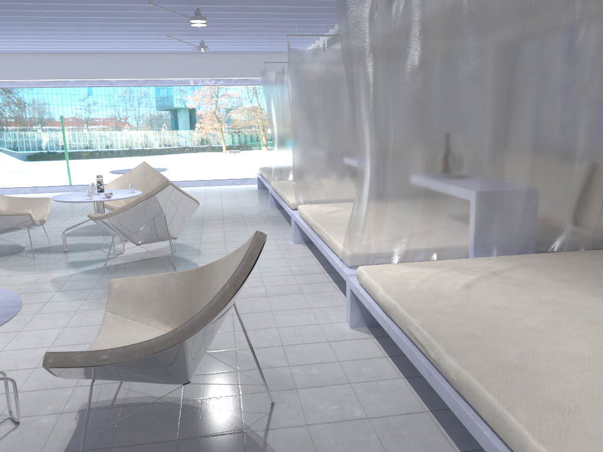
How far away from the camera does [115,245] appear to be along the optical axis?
5.25 metres

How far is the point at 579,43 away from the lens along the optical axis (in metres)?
2.96

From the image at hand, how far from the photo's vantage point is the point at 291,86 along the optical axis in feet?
16.1

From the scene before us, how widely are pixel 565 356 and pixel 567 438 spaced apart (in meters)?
0.47

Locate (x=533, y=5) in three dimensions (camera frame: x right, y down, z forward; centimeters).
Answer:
(129, -123, 291)

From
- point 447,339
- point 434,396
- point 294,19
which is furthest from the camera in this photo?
point 294,19

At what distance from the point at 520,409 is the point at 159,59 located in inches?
363

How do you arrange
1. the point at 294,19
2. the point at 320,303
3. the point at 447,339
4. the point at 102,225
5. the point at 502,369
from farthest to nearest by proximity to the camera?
the point at 294,19 → the point at 102,225 → the point at 320,303 → the point at 447,339 → the point at 502,369

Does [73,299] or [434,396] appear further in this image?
[73,299]

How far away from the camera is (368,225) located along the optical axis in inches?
116

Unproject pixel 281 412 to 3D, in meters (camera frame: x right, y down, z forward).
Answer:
(-0.08, 0.77, 2.16)

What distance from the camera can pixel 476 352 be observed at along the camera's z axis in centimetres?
177

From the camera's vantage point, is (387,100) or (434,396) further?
(387,100)

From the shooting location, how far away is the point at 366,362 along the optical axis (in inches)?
102

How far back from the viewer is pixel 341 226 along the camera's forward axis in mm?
3944

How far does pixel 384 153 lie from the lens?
293 cm

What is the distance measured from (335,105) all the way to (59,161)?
8.15 metres

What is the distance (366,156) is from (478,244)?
87cm

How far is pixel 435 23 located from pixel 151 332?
2.14 m

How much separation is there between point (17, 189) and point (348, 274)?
852cm

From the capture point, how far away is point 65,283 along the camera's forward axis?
401 cm

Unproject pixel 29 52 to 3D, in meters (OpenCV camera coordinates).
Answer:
(-4.67, -2.99, 8.98)
